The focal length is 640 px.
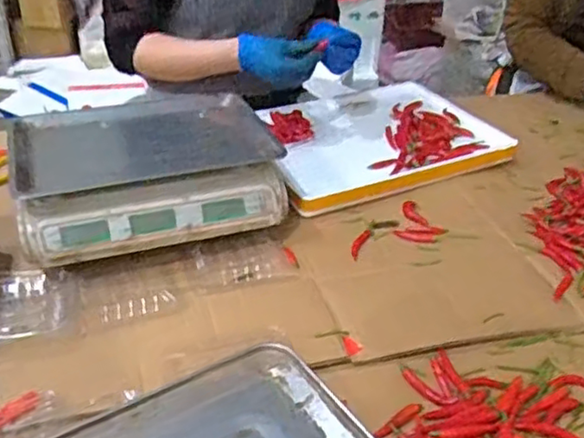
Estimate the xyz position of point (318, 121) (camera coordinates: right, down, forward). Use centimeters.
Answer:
(4.4, -16.4, 108.5)

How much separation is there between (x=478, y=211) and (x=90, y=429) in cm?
66.3

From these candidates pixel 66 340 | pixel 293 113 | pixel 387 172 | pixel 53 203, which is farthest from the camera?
pixel 293 113

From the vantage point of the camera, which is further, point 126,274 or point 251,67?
point 251,67

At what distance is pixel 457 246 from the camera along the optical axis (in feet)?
2.744

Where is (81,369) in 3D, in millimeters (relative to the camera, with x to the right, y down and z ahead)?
(-216, 154, 658)

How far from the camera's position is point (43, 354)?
66.9 centimetres

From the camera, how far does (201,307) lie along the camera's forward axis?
2.385 ft

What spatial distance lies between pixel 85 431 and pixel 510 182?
761mm

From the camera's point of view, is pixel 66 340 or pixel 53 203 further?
pixel 53 203

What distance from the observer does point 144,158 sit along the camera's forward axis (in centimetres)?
93.8

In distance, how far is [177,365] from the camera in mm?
659

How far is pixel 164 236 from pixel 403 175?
1.246ft

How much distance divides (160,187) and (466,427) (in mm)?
458

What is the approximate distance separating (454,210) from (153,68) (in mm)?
531

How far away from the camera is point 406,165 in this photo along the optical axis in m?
0.991

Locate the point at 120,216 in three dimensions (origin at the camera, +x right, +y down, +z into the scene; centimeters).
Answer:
(-20.9, -0.3, 78.6)

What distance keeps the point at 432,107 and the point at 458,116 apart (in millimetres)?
52

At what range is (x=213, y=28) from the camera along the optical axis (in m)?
1.056

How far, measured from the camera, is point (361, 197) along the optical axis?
3.104ft

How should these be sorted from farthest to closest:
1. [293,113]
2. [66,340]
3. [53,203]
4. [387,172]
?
[293,113], [387,172], [53,203], [66,340]

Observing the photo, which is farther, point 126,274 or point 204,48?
point 204,48

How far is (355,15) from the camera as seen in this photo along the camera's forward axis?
237.8 cm
